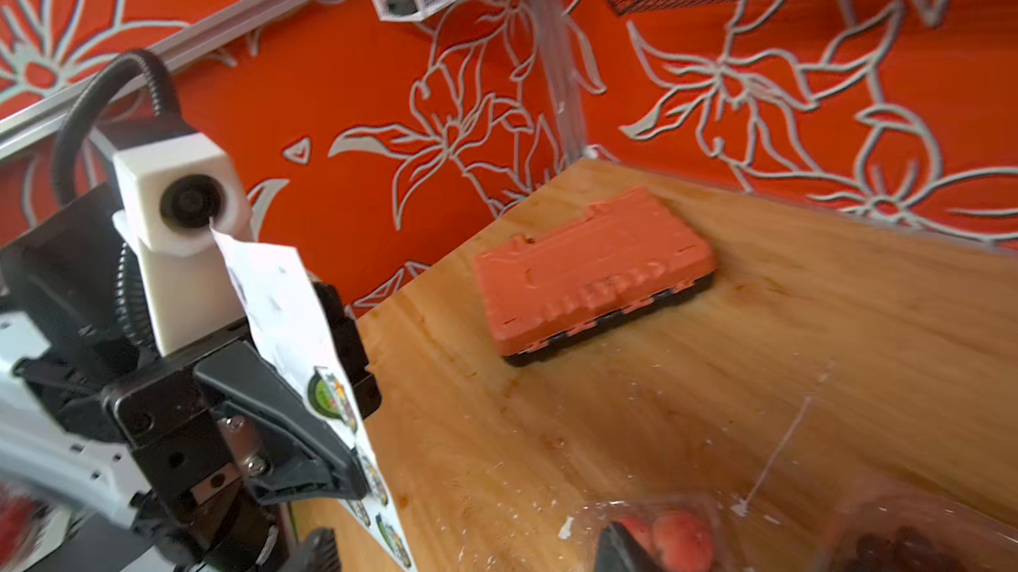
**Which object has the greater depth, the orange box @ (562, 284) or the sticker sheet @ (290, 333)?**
The orange box is the farther one.

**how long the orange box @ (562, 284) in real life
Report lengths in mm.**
Roughly 263 millimetres at its longest.

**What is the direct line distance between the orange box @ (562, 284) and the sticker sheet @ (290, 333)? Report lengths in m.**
It comes to 0.425 metres.

